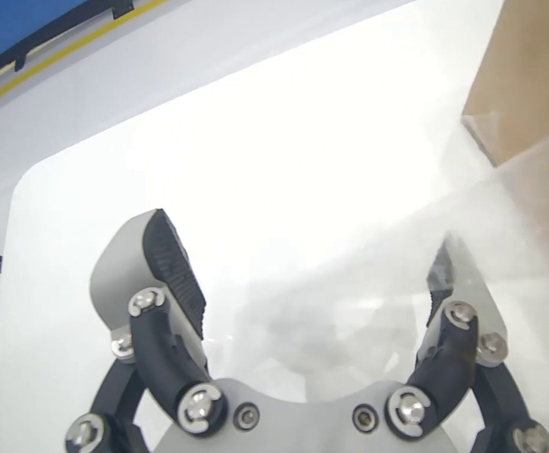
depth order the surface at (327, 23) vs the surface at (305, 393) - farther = the surface at (327, 23)
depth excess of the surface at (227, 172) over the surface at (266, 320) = 5.0 centimeters
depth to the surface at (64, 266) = 23.9 centimeters
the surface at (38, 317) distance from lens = 22.7 centimeters
